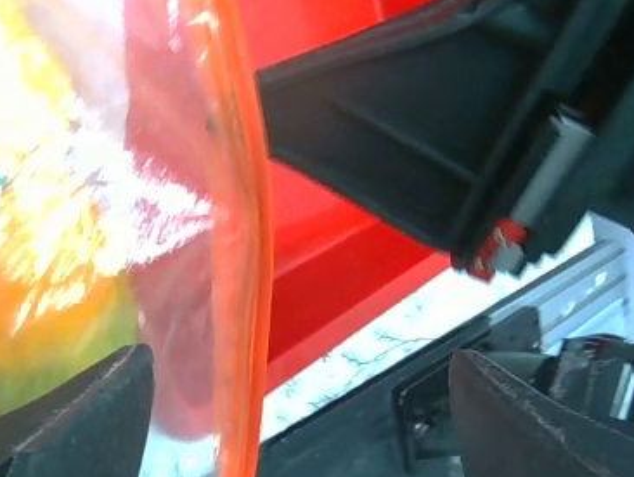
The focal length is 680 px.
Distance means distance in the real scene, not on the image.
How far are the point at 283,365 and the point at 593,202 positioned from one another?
0.560 ft

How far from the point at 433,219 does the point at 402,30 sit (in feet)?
0.171

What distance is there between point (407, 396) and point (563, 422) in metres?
0.389

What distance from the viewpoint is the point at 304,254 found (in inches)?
15.83

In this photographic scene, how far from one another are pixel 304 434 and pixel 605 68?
304mm

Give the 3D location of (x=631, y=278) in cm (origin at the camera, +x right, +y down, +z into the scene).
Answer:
(34.2, 4.4, 74.1)

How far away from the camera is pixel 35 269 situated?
169 mm

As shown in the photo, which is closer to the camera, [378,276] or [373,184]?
[373,184]

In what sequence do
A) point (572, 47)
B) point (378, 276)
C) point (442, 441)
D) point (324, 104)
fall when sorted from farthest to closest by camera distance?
point (442, 441), point (378, 276), point (324, 104), point (572, 47)

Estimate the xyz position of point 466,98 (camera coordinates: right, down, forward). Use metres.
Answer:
(0.039, -0.037, 0.182)

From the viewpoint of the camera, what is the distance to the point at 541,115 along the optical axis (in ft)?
0.567

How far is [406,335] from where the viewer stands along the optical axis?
1.582 ft

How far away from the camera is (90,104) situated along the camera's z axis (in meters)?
0.174

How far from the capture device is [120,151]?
0.580 ft

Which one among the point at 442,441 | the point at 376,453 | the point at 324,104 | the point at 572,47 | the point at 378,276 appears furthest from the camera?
the point at 442,441

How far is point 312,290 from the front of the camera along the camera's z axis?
0.365 metres

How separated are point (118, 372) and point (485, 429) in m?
0.068

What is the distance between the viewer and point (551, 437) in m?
0.091

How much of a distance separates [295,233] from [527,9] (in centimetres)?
24.5

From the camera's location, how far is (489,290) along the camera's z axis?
556 millimetres

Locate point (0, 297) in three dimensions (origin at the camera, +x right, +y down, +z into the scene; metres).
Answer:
(-0.079, 0.015, 0.166)

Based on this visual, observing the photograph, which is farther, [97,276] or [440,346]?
[440,346]

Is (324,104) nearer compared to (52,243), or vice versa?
(52,243)
